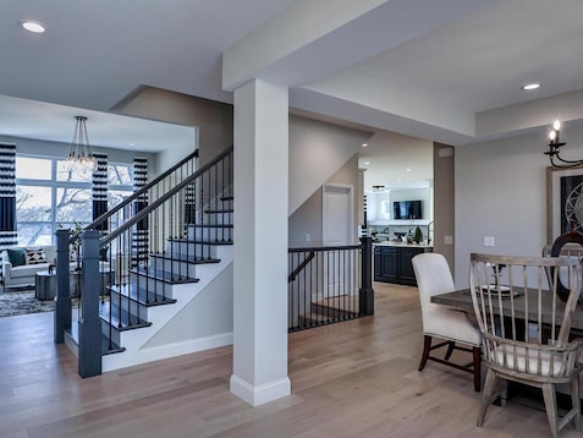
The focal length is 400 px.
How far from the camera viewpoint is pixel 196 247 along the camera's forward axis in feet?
15.2

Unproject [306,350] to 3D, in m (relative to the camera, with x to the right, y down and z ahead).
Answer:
(0.15, 1.33, 4.03)

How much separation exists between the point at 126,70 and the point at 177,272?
6.91 ft

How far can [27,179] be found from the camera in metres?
8.99

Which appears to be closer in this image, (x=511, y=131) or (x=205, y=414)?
(x=205, y=414)

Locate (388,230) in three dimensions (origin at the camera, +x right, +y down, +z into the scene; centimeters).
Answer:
(314, 39, 1303)

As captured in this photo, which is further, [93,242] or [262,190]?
[93,242]

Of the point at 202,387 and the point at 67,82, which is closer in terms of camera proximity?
the point at 202,387

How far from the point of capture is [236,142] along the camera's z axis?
3099mm

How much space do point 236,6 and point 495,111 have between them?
137 inches

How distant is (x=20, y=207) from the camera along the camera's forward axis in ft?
29.3

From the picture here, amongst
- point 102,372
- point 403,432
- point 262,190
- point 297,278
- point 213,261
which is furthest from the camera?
point 297,278

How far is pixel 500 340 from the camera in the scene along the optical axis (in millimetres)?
2319

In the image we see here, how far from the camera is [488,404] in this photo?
244cm

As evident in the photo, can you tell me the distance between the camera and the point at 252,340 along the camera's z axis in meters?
2.87

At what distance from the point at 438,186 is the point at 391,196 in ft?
25.3

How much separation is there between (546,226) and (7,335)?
6285 mm

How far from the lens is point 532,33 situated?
2.91m

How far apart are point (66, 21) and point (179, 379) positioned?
2.68m

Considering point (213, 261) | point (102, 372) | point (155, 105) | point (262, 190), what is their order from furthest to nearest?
point (155, 105) → point (213, 261) → point (102, 372) → point (262, 190)

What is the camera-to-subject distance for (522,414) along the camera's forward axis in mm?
2615

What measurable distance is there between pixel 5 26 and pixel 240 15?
1543mm

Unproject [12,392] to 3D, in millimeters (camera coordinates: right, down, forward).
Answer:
(-2106, 1313, 3087)
